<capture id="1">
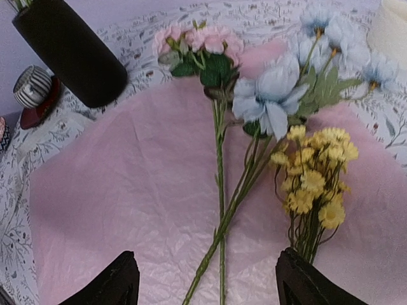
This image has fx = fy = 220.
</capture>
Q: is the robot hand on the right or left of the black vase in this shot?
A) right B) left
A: A) right
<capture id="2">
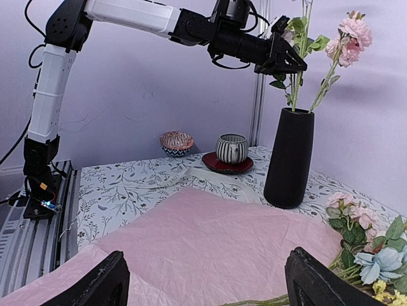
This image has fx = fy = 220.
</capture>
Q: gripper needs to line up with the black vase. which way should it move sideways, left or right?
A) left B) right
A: B) right
